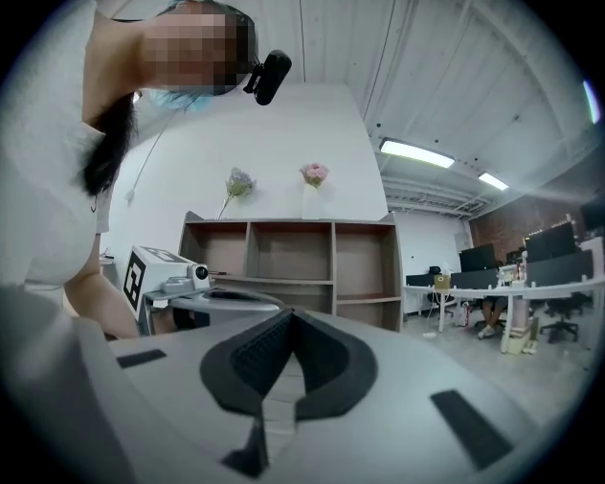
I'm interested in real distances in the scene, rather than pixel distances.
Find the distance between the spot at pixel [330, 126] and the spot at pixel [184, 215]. 109.7 cm
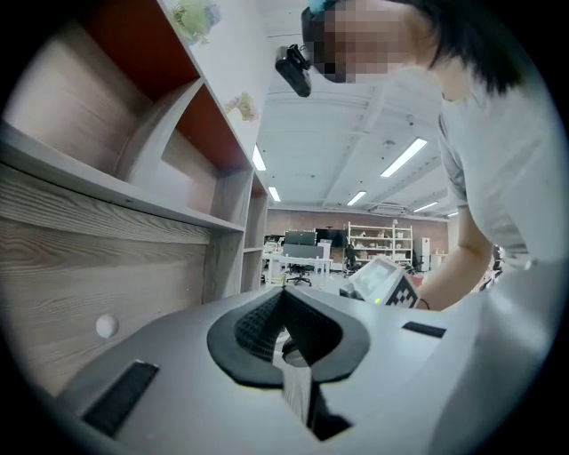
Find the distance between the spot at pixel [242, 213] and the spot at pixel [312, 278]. 378.6 cm
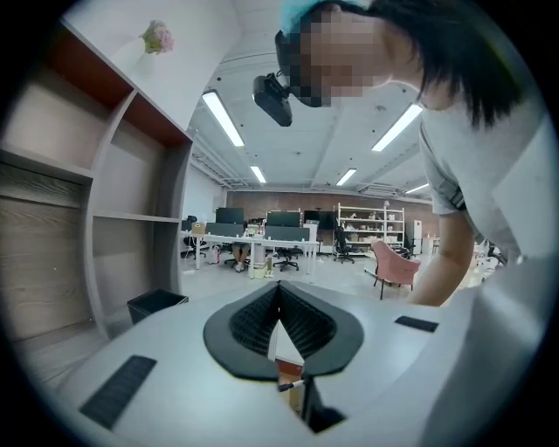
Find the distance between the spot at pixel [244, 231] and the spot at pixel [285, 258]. 160.4 cm
